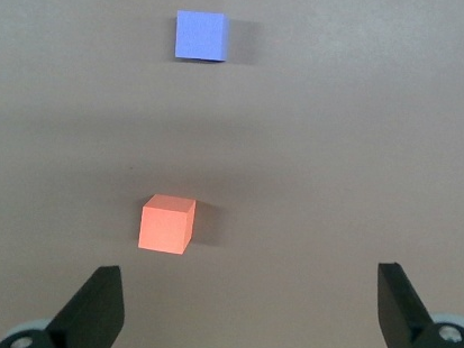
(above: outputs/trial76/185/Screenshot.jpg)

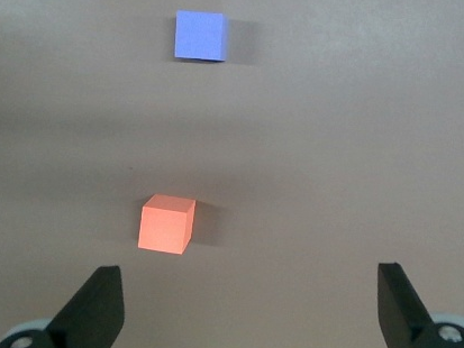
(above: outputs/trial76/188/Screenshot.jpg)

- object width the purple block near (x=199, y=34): 7 cm
